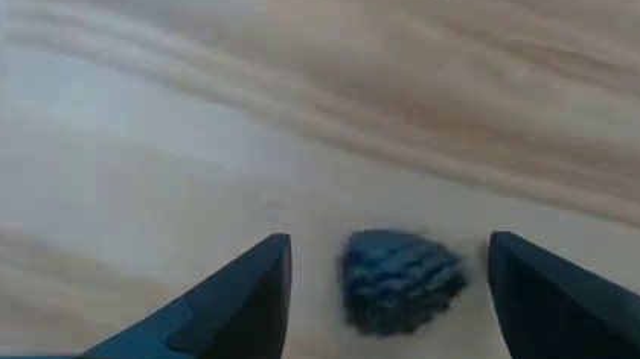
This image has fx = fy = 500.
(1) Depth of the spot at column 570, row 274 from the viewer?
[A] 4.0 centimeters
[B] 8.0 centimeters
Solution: [B]
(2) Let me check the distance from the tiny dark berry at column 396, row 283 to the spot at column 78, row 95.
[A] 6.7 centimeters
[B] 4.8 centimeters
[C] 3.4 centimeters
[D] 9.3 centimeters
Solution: [D]
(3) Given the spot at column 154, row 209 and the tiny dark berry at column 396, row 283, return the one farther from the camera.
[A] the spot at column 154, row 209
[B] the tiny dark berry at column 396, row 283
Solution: [A]
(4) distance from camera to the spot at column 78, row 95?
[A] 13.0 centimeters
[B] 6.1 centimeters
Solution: [A]
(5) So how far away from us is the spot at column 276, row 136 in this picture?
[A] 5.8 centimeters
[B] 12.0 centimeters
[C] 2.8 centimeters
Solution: [B]
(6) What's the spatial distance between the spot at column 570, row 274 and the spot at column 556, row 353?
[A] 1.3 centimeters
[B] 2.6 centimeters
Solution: [A]
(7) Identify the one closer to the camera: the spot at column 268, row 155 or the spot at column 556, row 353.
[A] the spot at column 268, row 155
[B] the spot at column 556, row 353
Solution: [B]
